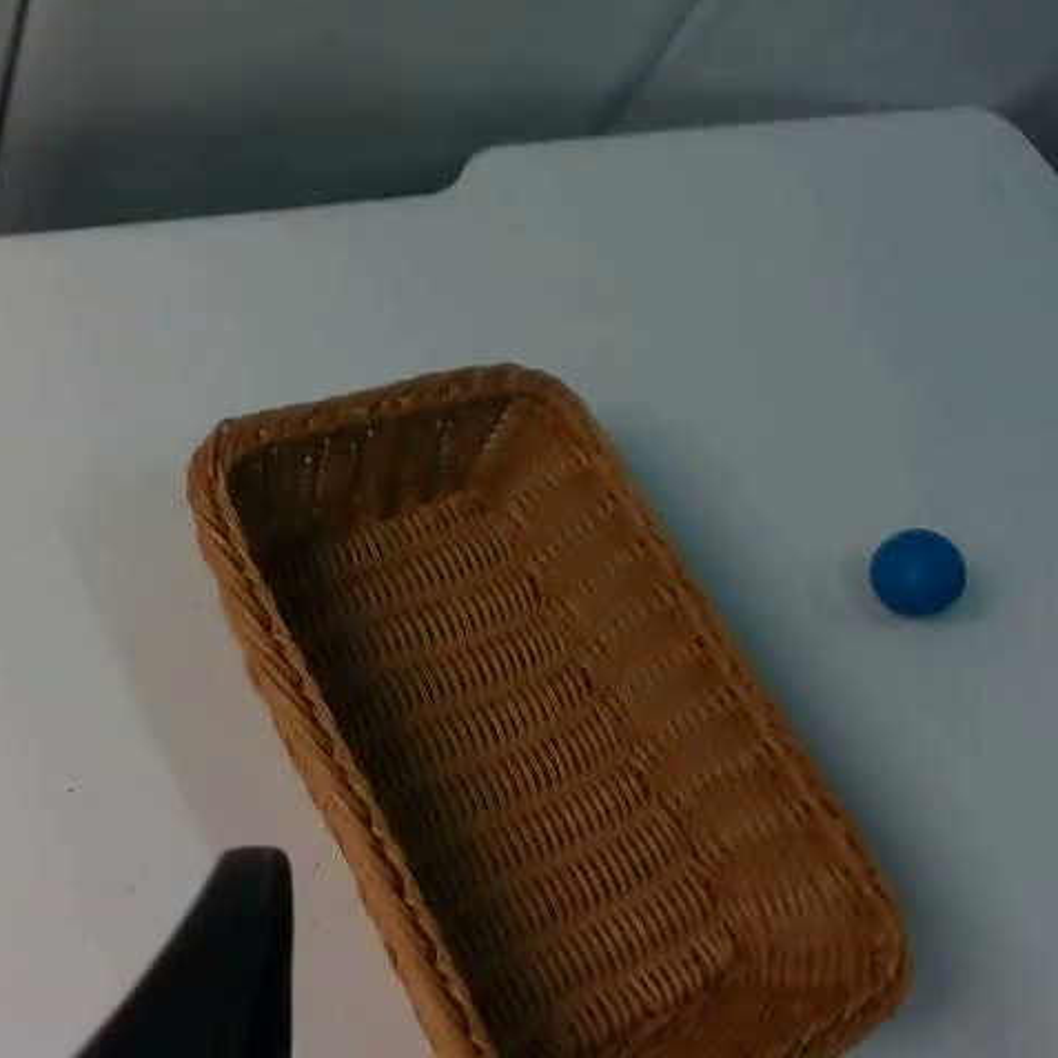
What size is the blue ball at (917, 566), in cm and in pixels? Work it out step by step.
True size ≈ 4.3 cm
Endpoints: (917, 529), (917, 615)
Size in the image = 615 − 529 = 86 px
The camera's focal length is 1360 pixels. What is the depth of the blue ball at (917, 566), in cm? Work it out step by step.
Depth = focal length × true size ÷ size in the image = 1360 × 4.3 ÷ 86 = 68.0 cm
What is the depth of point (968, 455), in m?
0.768
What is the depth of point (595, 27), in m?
0.762
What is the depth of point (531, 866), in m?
0.528
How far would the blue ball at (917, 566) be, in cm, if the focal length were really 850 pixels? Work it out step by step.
Depth = focal length × true size ÷ size in the image = 850 × 4.3 ÷ 86 = 42.5 cm
